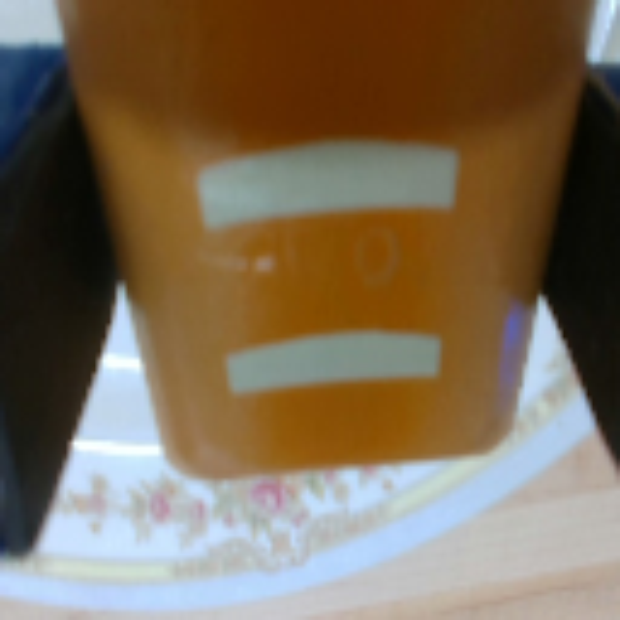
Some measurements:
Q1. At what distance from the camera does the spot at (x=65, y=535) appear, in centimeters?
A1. 15.8

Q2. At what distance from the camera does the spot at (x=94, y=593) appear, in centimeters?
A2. 16.2

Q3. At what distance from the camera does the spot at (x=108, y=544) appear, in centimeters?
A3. 15.9

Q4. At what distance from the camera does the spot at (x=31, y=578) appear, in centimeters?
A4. 16.0

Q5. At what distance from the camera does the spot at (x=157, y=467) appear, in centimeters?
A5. 15.6

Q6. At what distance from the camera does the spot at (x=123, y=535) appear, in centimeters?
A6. 15.9

